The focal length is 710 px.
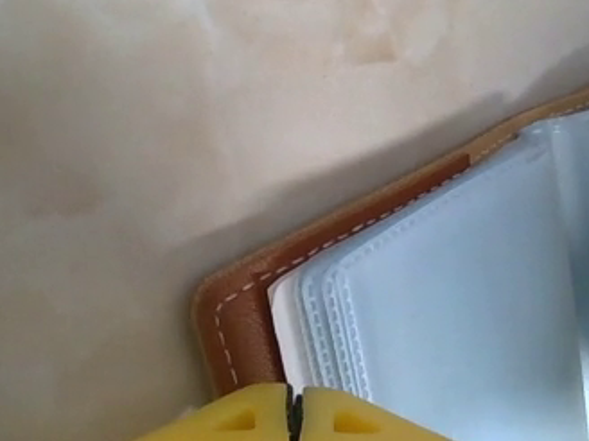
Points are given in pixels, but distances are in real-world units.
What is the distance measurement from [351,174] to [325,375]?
1.27 inches

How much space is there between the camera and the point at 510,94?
139mm

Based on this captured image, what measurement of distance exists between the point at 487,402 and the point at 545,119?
5.5 cm

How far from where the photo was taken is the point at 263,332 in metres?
0.099

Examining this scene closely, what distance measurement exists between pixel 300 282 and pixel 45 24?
0.047 meters

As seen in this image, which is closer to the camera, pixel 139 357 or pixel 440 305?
pixel 139 357

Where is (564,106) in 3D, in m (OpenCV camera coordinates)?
(0.055, -0.023, 0.143)

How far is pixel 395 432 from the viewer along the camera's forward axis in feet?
0.258

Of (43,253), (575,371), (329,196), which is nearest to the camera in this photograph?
(43,253)

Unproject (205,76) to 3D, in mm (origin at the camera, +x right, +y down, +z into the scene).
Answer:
(-12, -20, 96)

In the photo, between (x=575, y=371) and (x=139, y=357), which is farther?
(x=575, y=371)

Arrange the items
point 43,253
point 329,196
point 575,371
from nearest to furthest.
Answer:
1. point 43,253
2. point 329,196
3. point 575,371

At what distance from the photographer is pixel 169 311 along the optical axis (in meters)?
0.097

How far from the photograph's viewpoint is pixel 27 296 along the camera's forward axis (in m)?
0.085

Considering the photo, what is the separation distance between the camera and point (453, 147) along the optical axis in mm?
130

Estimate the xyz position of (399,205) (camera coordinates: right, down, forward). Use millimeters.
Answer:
(17, -3, 114)

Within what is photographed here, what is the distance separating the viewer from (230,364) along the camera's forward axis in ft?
0.322

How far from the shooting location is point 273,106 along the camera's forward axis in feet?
0.339

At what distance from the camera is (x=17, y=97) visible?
8.0 cm

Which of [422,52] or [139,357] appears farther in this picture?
[422,52]

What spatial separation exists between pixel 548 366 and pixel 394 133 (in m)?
0.056

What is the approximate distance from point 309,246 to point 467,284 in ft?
0.105
